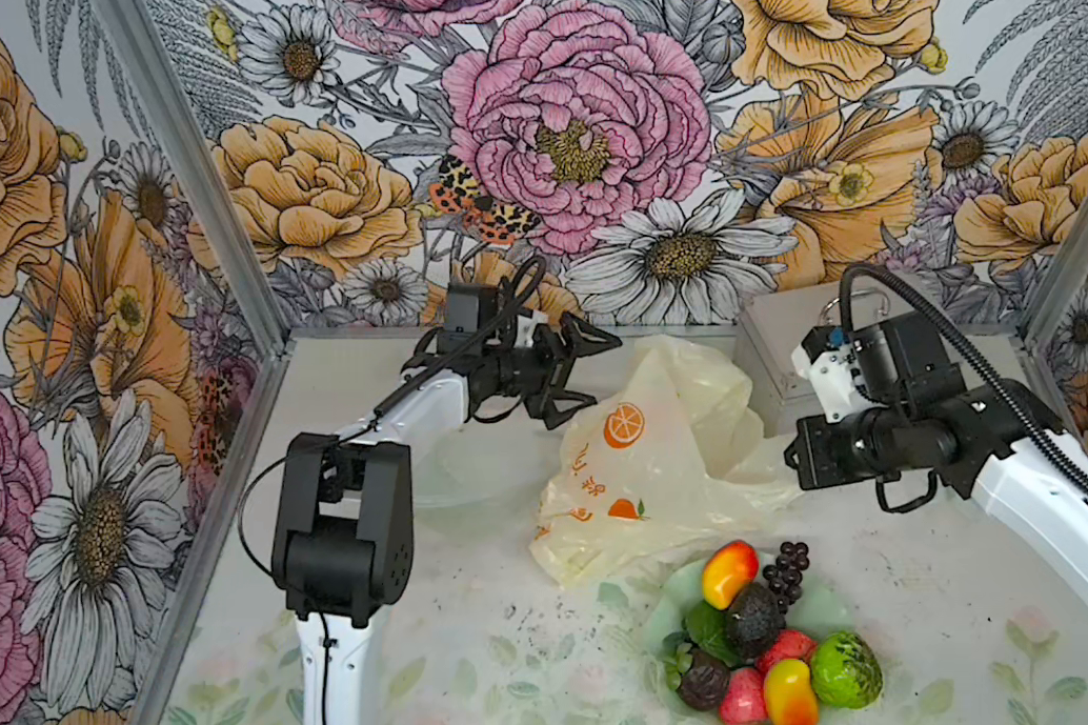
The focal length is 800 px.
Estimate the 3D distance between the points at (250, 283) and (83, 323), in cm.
35.2
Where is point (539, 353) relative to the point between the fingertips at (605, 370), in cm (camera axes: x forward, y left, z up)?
-6.8, 7.6, 1.8
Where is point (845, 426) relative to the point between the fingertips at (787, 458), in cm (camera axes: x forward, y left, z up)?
-11.6, -2.8, 3.6
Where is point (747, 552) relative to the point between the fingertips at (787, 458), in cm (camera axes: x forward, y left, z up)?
7.7, 2.9, -11.2
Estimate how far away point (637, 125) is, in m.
1.03
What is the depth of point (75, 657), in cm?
82.4
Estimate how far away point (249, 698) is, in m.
0.88
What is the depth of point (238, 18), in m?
0.92
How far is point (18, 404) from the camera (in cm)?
74.9
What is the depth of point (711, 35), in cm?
94.5
